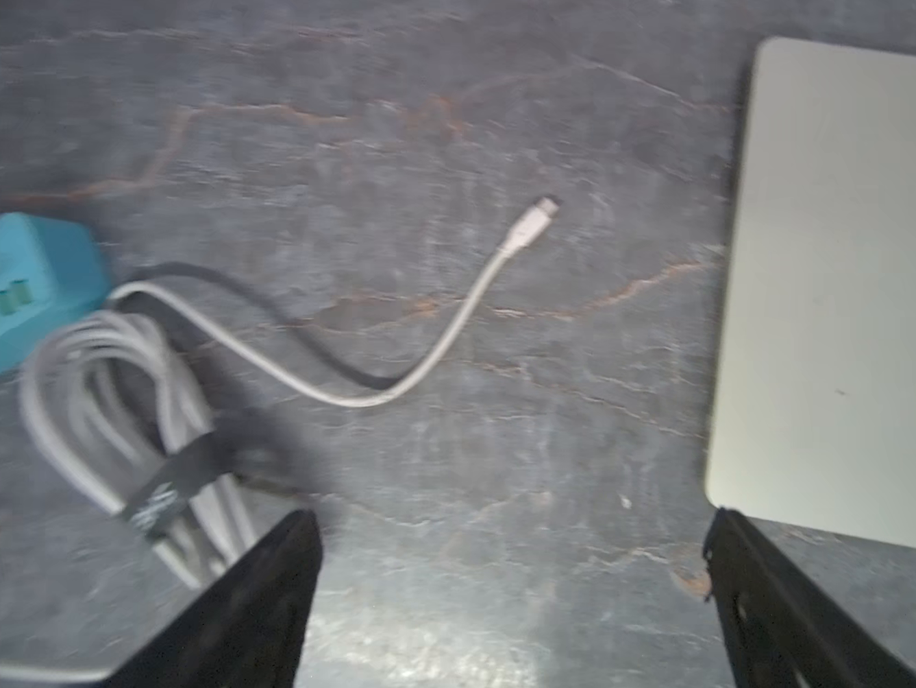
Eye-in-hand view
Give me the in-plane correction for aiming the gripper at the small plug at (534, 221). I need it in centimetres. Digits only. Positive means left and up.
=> -1.3, 1.1
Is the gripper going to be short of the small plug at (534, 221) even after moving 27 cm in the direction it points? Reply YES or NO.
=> NO
